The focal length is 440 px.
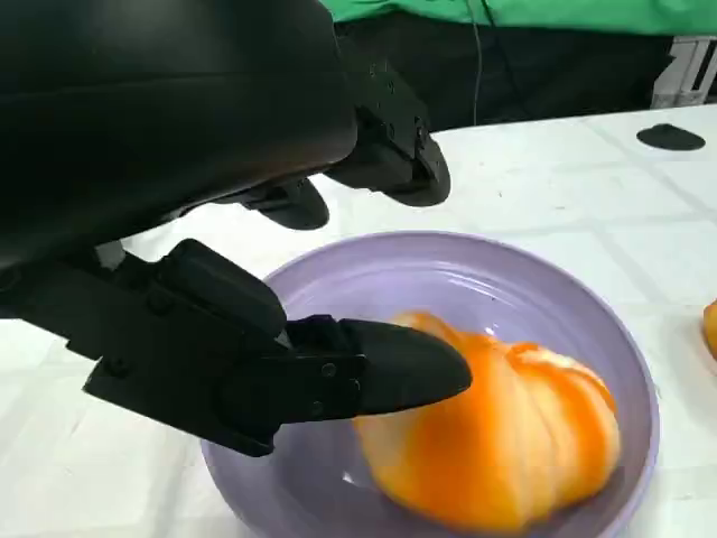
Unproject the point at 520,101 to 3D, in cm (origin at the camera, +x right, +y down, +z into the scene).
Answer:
(23.1, -25.2, 65.1)

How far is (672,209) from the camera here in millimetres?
335

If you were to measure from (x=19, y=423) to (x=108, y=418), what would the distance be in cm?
4.5

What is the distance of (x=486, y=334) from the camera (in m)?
0.24

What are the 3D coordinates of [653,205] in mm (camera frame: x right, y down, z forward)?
(226, -51, 341)

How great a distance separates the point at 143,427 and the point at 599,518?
0.20 m

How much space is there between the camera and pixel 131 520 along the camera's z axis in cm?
17.8

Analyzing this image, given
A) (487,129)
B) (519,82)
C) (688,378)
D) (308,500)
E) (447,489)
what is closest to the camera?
(447,489)

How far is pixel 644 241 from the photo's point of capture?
0.30 m

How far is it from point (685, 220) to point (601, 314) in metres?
0.17

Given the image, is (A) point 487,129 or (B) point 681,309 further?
(A) point 487,129

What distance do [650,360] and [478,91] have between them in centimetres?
51.8

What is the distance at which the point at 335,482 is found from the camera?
180 mm

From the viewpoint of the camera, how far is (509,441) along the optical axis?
0.14m

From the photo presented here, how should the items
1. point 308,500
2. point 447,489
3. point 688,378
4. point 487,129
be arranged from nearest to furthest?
point 447,489 → point 308,500 → point 688,378 → point 487,129

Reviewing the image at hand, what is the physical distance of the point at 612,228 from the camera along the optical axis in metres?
0.32

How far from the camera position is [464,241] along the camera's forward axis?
270mm

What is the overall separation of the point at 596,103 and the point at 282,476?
69.2 cm

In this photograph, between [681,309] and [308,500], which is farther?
[681,309]

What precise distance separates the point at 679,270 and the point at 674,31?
1.599 ft

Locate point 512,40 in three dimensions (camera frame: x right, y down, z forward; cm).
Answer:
(20.3, -31.7, 60.1)

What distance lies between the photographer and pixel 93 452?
8.01 inches

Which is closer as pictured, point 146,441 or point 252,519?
point 252,519
